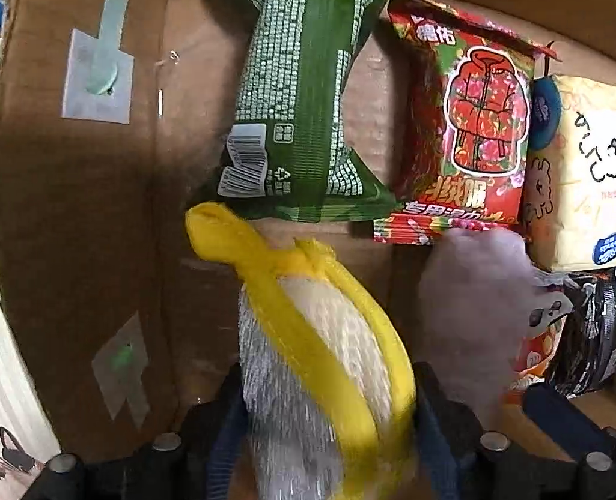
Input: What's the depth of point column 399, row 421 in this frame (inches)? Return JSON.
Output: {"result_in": 4}
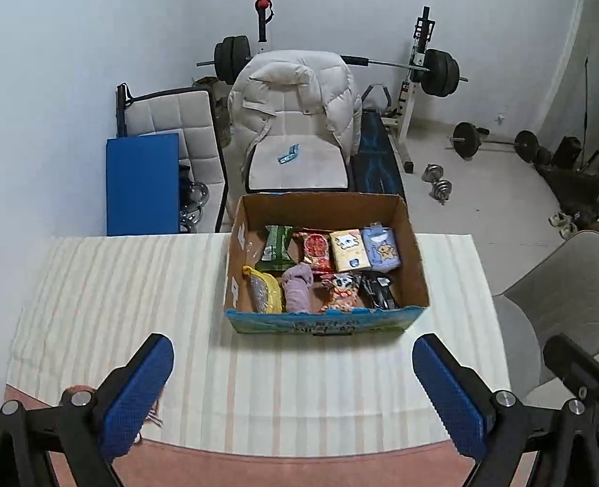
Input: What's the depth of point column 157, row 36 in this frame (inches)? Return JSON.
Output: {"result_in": 42}
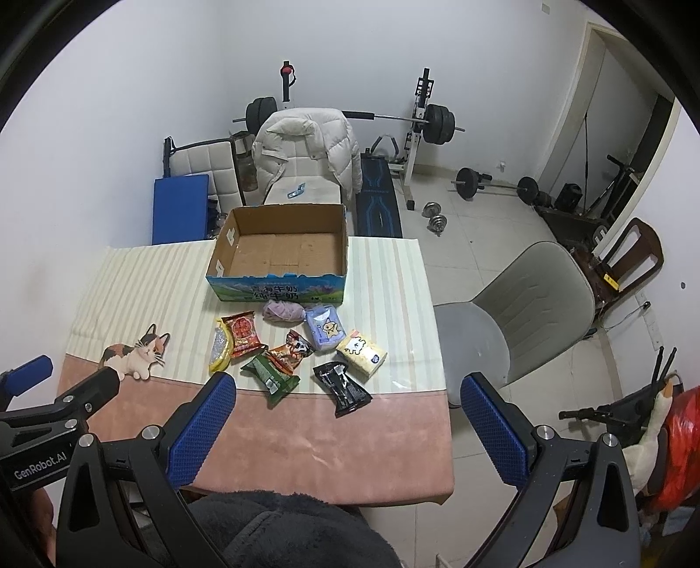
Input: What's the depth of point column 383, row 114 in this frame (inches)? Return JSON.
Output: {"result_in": 72}
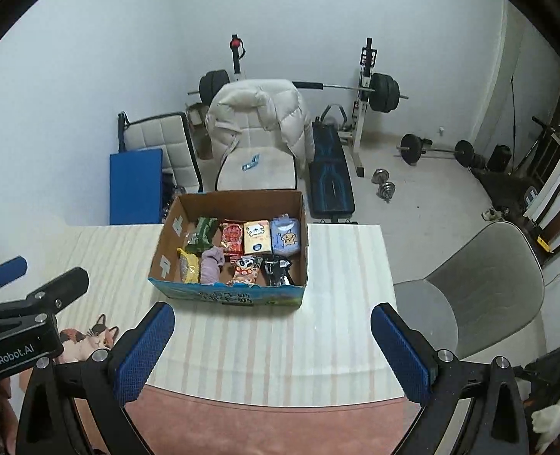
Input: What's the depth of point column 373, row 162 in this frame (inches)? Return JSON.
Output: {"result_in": 76}
